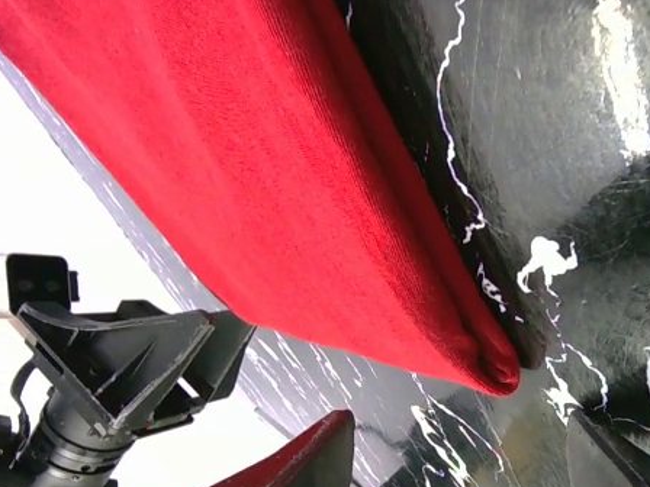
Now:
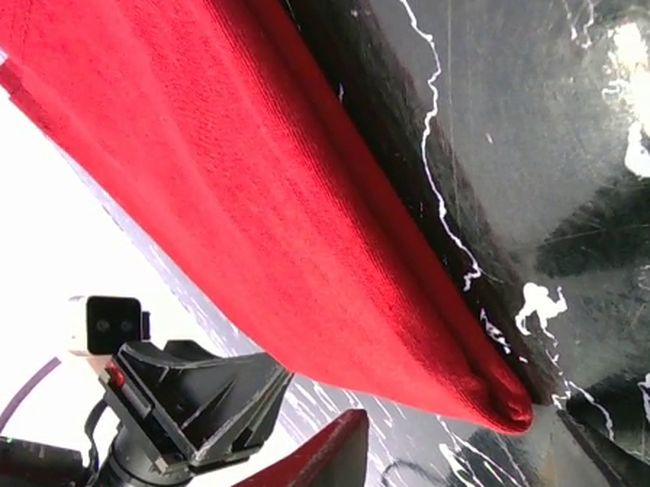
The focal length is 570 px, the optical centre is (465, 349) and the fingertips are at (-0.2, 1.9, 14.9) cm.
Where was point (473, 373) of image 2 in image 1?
[465, 331]
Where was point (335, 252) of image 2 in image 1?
[329, 194]
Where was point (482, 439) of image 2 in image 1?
[459, 401]
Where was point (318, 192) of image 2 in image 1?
[318, 124]
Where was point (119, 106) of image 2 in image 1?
[88, 16]
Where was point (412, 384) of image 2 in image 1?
[397, 341]
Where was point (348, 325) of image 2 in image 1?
[331, 275]
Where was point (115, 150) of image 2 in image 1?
[78, 68]
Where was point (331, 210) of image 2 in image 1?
[330, 146]
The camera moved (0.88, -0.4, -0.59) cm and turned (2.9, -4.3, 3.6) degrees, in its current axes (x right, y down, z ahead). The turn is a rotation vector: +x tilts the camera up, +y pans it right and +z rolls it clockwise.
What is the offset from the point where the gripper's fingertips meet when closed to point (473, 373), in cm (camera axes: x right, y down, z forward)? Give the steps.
In image 1: (465, 331)
Lens distortion: small
Without the rotation = (465, 331) rotated by (-2.9, 4.3, -3.6) degrees = (508, 359)
Disparity in x = 508 − 473 = 35 px
Pixels from centre = 508 − 465 = 43 px
Depth = (focal length × move right − pixels from centre × move ahead) / disparity = (570 × 0.88 − 43 × (-0.59)) / 35 = (501.6 − (-25.37)) / 35 = 526.97 / 35 = 15.1 cm
Right of the camera = (x − centre x) × depth / focal length = (473 − 465) × 15.1 / 570 = 0.2 cm
Down from the camera = (y − centre y) × depth / focal length = (373 − 349) × 15.1 / 570 = 0.6 cm
From the fingertips = (right, down, depth) − fingertips = (0.2, 0.6, 15.1) − (-0.2, 1.9, 14.9) = (0.4, -1.3, 0.2) cm
If I closed now, would that point be between the fingertips? maybe
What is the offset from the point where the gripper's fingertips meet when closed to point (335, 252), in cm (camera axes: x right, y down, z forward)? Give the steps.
In image 1: (329, 194)
Lens distortion: small
Without the rotation = (329, 194) rotated by (-2.9, 4.3, -3.6) degrees = (367, 234)
Disparity in x = 367 − 335 = 32 px
Pixels from centre = 367 − 465 = -98 px
Depth = (focal length × move right − pixels from centre × move ahead) / disparity = (570 × 0.88 − (-98) × (-0.59)) / 32 = (501.6 − 57.82) / 32 = 443.78 / 32 = 13.9 cm
Right of the camera = (x − centre x) × depth / focal length = (335 − 465) × 13.9 / 570 = -3.2 cm
Down from the camera = (y − centre y) × depth / focal length = (252 − 349) × 13.9 / 570 = -2.4 cm
From the fingertips = (right, down, depth) − fingertips = (-3.2, -2.4, 13.9) − (-0.2, 1.9, 14.9) = (-3.0, -4.3, -1.0) cm
If I closed now, would that point be between the fingertips? no
